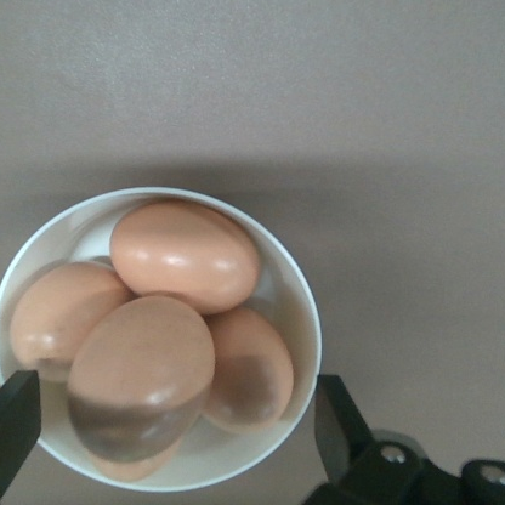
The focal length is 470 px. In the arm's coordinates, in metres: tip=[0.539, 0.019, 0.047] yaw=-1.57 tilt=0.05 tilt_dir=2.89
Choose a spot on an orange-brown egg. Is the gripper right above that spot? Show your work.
Orange-brown egg: pixel (179, 249)
Spot straight below the gripper: (182, 386)
Error right in the picture ≈ -0.001 m
Error up in the picture ≈ 0.047 m
Picture right, in the arm's axes = (cos(yaw), sin(yaw)) = (cos(-1.57), sin(-1.57)) = (0.001, -1.000)
Picture up, in the arm's axes = (-sin(yaw), cos(yaw)) = (1.000, 0.001)
Move = error right * picture right + error up * picture up = -0.001 * (0.001, -1.000) + 0.047 * (1.000, 0.001) = (0.047, 0.001) m
New position = tip + move = (0.539, 0.019) + (0.047, 0.001) = (0.586, 0.020) m
Length of the move = sqrt(0.047^2 + 0.001^2) = 0.047 m
Lined up (within 0.02 m)? 0.047 >= 0.02, so no
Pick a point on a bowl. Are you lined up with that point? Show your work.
Bowl: pixel (214, 455)
Spot straight below the gripper: (182, 386)
Error right in the picture ≈ 0.011 m
Error up in the picture ≈ -0.038 m
Picture right, in the arm's axes = (cos(yaw), sin(yaw)) = (cos(-1.57), sin(-1.57)) = (0.001, -1.000)
Picture up, in the arm's axes = (-sin(yaw), cos(yaw)) = (1.000, 0.001)
Move = error right * picture right + error up * picture up = 0.011 * (0.001, -1.000) + (-0.038) * (1.000, 0.001) = (-0.038, -0.011) m
New position = tip + move = (0.539, 0.019) + (-0.038, -0.011) = (0.501, 0.008) m
Length of the move = sqrt((-0.038)^2 + (-0.011)^2) = 0.040 m
Lined up (within 0.02 m)? 0.040 >= 0.02, so no
